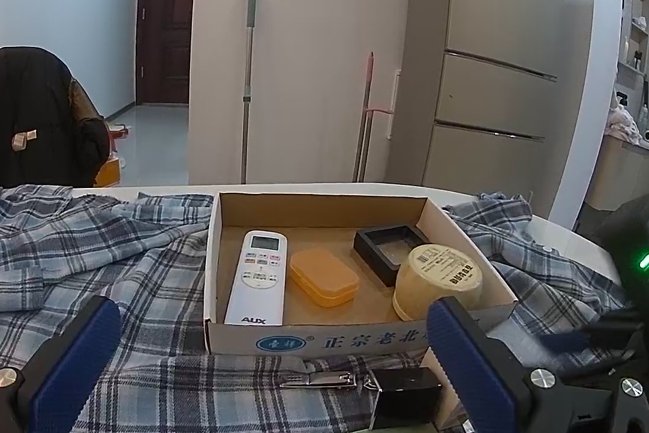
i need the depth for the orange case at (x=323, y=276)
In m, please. 0.297 metres.
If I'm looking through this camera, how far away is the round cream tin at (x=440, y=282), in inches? Roughly 9.8 inches from the viewpoint.
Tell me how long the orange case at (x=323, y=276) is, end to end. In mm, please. Approximately 66 millimetres.
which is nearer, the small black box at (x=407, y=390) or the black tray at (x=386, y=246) the small black box
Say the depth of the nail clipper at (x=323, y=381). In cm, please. About 21.3 centimetres from the camera.
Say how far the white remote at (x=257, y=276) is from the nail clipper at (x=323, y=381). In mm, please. About 106 millimetres apart.
